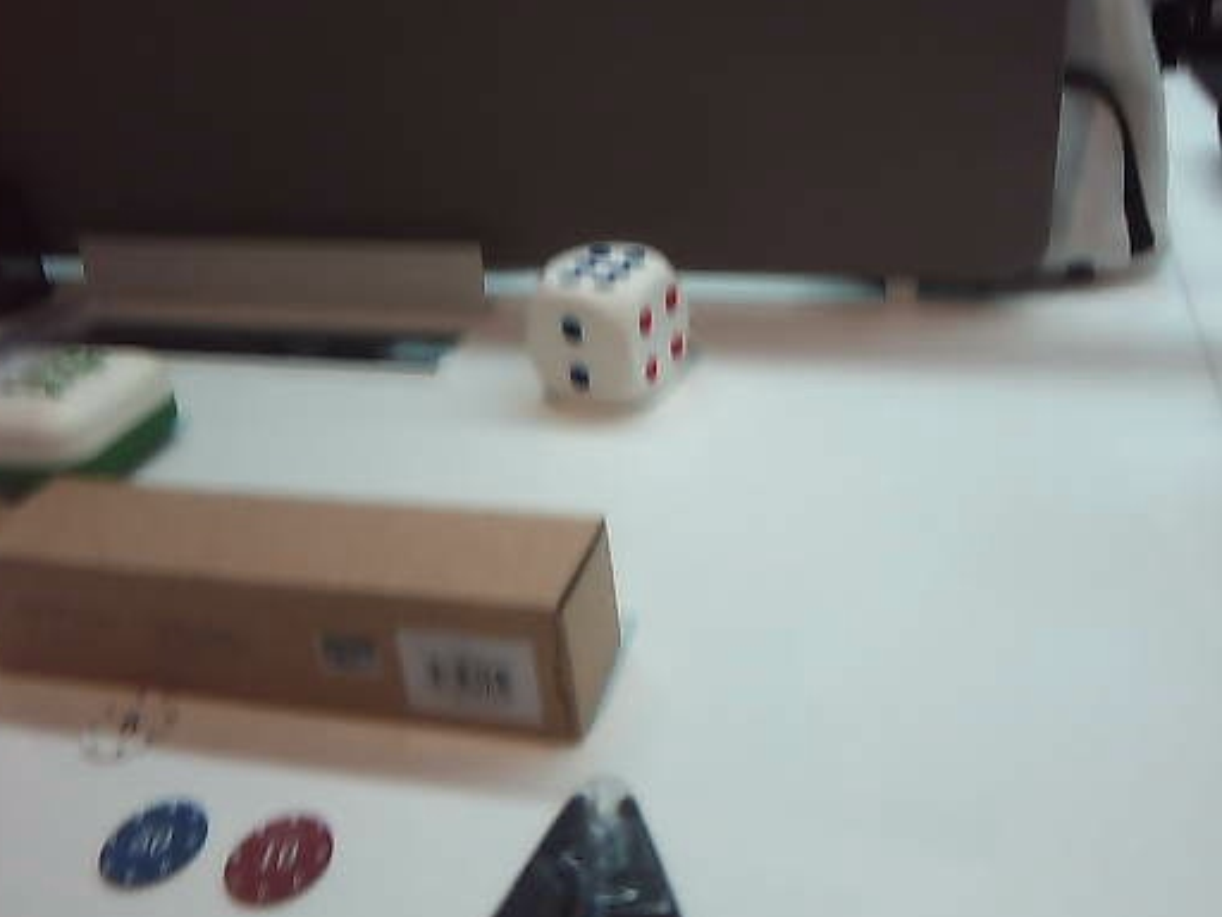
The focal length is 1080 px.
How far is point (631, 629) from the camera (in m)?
0.51
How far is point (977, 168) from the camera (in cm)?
74.0
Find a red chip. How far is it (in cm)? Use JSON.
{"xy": [273, 868], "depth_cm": 40.1}
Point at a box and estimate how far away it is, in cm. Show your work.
Position in the image: (363, 607)
Endpoints: (279, 701), (294, 499)
Span in the image = √((294 − 279)² + (701 − 499)²) = 203 px
Real span ≈ 8.8 cm
Depth = focal length × real span ÷ span in the image = 1080 × 8.8 ÷ 203 = 46.8 cm
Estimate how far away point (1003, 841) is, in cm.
38.9
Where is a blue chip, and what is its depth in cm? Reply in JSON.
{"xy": [156, 844], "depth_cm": 41.4}
